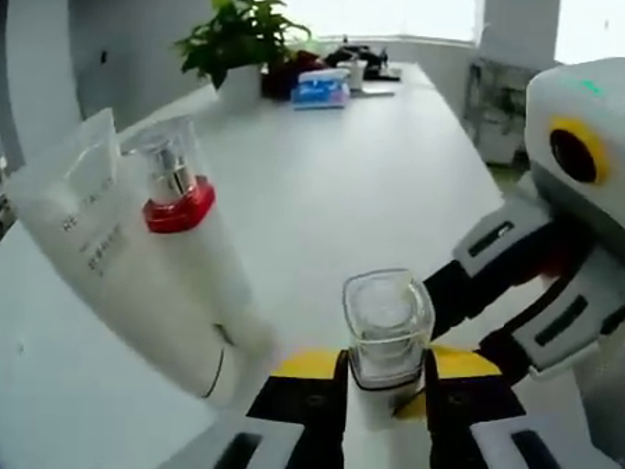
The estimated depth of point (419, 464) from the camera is 13.0 centimetres.
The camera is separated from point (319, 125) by 59.3 centimetres.
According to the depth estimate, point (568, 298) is 8.3 centimetres from the camera.
